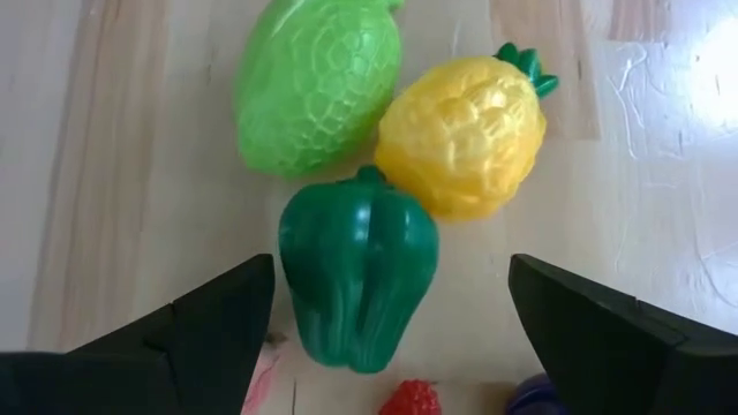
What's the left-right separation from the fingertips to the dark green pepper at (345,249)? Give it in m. 0.015 m to the left or so.
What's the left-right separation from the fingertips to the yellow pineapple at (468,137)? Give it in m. 0.017 m to the right or so.
